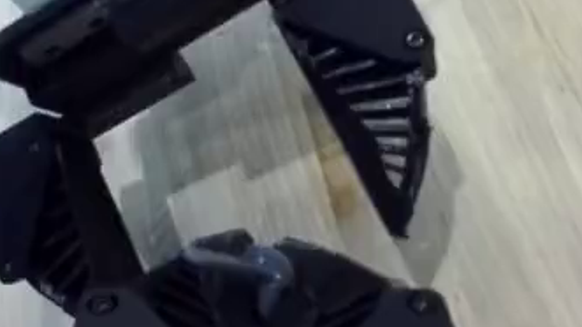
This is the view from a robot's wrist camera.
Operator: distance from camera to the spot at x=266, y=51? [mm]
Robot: Close to 355 mm.
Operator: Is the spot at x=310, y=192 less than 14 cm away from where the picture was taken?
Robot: no
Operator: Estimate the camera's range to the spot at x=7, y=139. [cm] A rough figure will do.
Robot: 24 cm from the camera.
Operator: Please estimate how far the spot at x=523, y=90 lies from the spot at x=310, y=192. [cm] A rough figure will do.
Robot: Roughly 11 cm in a straight line.
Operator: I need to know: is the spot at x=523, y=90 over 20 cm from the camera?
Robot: yes
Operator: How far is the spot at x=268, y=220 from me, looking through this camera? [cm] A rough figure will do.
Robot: 31 cm from the camera.
